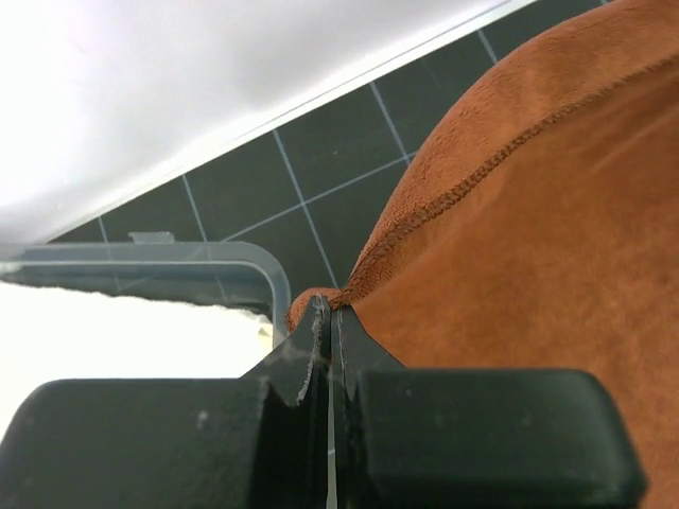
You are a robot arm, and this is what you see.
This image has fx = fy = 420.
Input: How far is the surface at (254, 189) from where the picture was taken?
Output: about 16.1 inches
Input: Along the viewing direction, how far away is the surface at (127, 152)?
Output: about 15.1 inches
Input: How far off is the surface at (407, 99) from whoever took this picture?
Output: about 15.3 inches
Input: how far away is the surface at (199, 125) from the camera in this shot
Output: about 15.3 inches
